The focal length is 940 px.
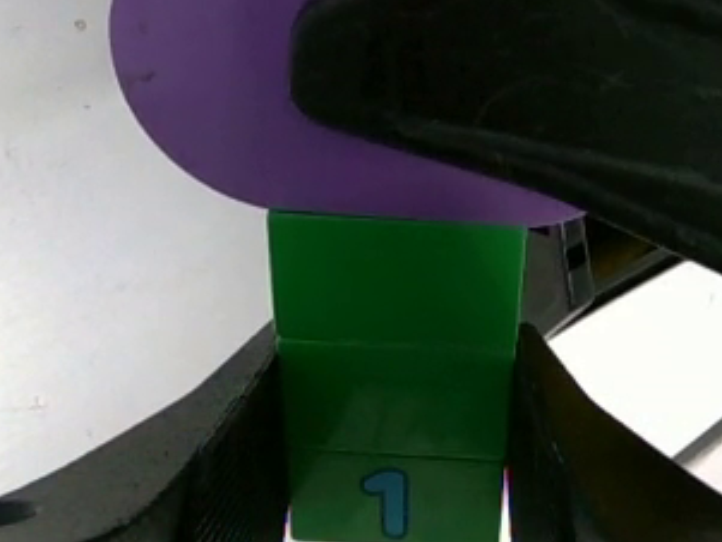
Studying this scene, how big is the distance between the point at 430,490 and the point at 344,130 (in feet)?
0.198

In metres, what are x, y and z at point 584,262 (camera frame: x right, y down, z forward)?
(0.066, -0.003, 0.273)

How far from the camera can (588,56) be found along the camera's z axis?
0.084 m

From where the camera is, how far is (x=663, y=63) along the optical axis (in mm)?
83

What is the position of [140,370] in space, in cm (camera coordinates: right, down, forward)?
(-6.7, 3.0, 29.7)

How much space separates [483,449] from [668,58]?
67 mm

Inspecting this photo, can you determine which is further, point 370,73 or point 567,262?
point 567,262

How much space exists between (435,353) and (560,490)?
40 mm

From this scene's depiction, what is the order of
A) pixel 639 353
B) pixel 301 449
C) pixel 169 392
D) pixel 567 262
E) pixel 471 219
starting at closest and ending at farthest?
pixel 471 219
pixel 301 449
pixel 567 262
pixel 169 392
pixel 639 353

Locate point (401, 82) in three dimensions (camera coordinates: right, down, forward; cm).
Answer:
(0.4, -1.9, 9.2)

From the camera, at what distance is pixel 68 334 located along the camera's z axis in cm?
28.3

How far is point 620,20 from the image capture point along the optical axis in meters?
0.081

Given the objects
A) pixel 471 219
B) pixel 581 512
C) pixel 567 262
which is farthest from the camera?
pixel 567 262

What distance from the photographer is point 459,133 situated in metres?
0.093

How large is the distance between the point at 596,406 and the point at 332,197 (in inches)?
1.53

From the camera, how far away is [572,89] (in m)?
0.087

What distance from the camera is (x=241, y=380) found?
121mm

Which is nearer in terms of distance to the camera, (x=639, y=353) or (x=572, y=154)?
(x=572, y=154)

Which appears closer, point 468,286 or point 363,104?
point 363,104

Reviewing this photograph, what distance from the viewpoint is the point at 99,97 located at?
270mm

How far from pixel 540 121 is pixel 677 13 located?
1.7 cm

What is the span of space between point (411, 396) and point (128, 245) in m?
0.177

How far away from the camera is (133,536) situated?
0.076 m
